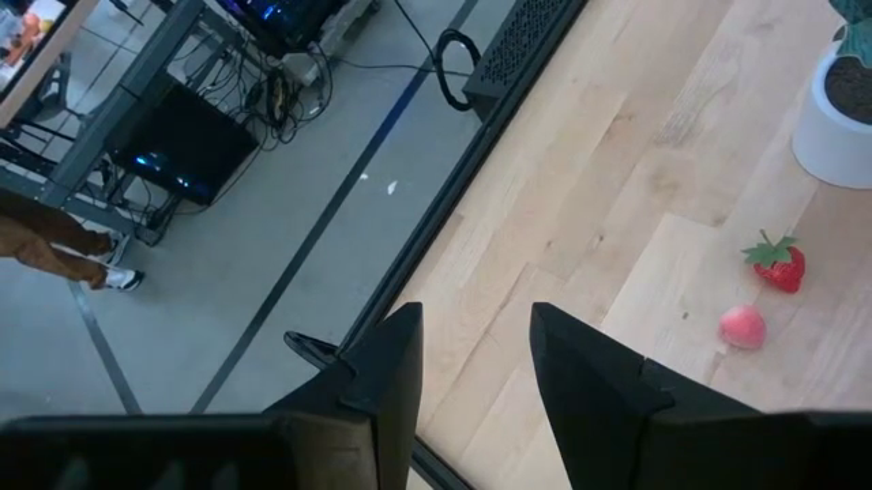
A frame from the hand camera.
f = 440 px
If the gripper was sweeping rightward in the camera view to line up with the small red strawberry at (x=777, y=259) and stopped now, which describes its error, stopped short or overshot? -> stopped short
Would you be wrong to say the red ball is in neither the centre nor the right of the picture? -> yes
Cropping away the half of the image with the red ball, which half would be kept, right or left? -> left
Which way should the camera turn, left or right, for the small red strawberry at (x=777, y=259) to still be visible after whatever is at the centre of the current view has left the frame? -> right
